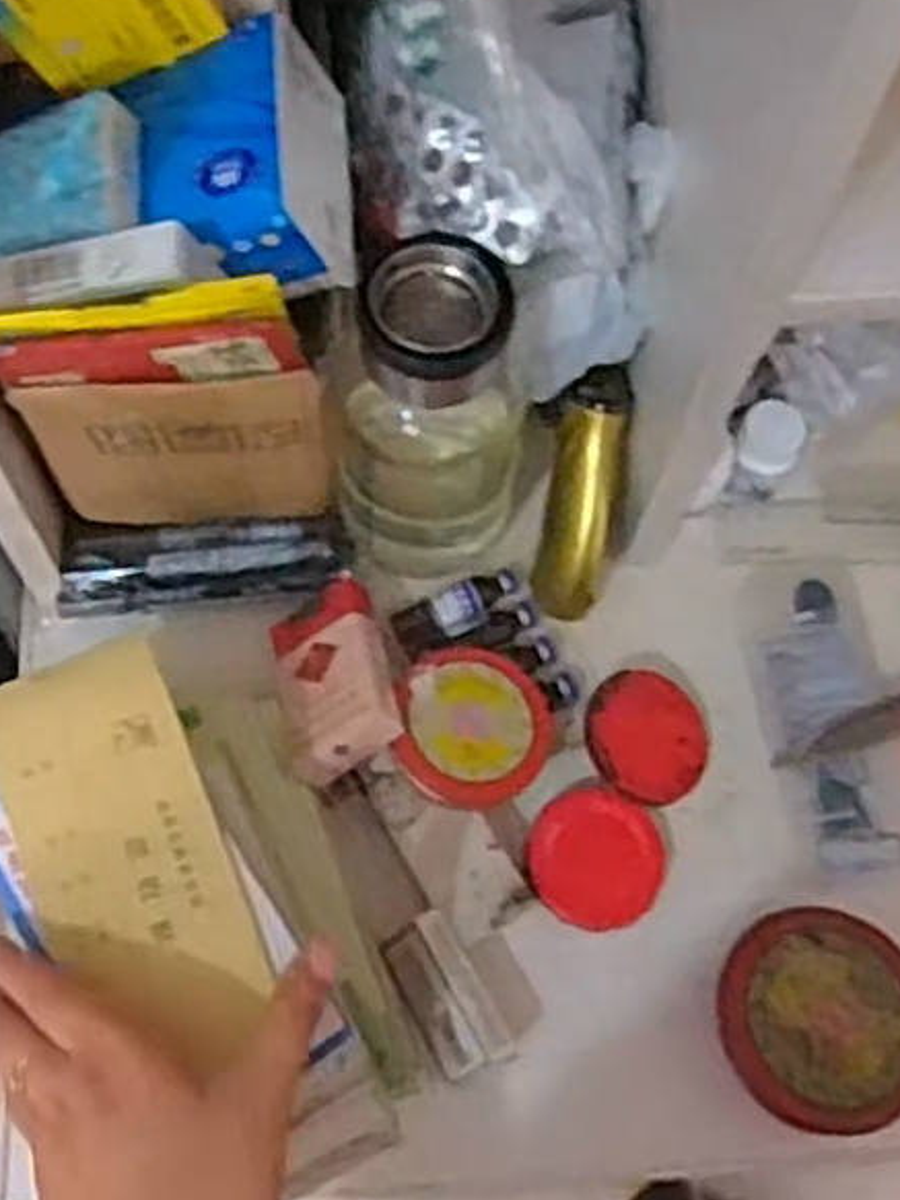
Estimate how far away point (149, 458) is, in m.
0.588
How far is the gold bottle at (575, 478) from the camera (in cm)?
66.7
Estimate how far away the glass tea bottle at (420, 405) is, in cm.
63.2
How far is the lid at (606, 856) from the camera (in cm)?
64.1
